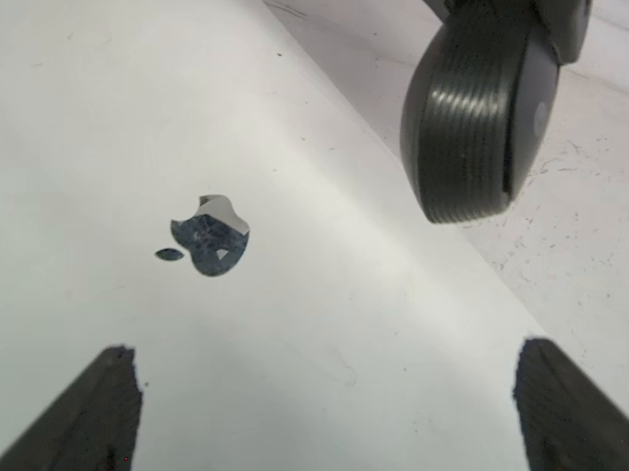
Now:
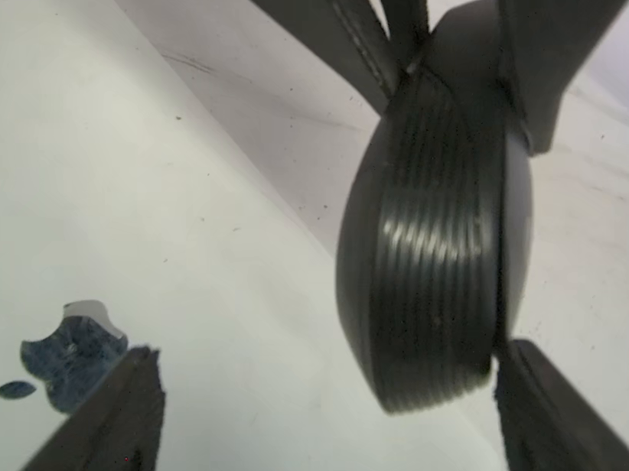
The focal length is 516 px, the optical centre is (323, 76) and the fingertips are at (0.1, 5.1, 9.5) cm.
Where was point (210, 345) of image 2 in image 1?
[315, 238]
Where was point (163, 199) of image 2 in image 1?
[270, 120]
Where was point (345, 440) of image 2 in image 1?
[426, 322]
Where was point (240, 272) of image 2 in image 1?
[336, 183]
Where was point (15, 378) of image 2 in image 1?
[168, 246]
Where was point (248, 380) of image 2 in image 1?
[345, 267]
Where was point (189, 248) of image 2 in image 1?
[294, 162]
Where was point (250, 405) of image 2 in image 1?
[347, 286]
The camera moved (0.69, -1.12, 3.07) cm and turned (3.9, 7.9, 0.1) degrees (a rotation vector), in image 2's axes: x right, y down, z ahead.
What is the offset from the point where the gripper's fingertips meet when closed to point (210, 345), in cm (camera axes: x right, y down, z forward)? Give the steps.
In image 1: (315, 238)
Lens distortion: small
With the camera's turn undone = (315, 238) rotated by (-3.9, -7.9, -0.1) degrees = (242, 280)
Shift in y = 280 - 345 = -65 px
Pixels from centre = 280 - 76 = 204 px
Depth = (focal length × move down - pixels from centre × move ahead) / shift = (516 × (-1.12) - 204 × 3.07) / (-65) = (-577.92 - 626.28) / (-65) = -1204.2 / (-65) = 18.5 cm
Right of the camera ≈ -4.1 cm
Down from the camera ≈ 9.0 cm
Offset = (right, down, depth) - fingertips = (-4.1, 9.0, 18.5) - (0.1, 5.1, 9.5) = (-4.2, 3.9, 9.0) cm
Would the fingertips close on that exact spot? no
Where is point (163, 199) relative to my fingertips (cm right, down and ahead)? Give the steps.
In image 1: (270, 120)
Lens distortion: small, but non-square pixels can throw off triangulation
Estimated depth ≈ 22.1 cm
Right of the camera ≈ -6.9 cm
Down from the camera ≈ 4.9 cm
Offset = (right, down, depth) - fingertips = (-6.9, 4.9, 22.1) - (0.1, 5.1, 9.5) = (-7.0, -0.2, 12.6) cm
Would the fingertips close on that exact spot? no
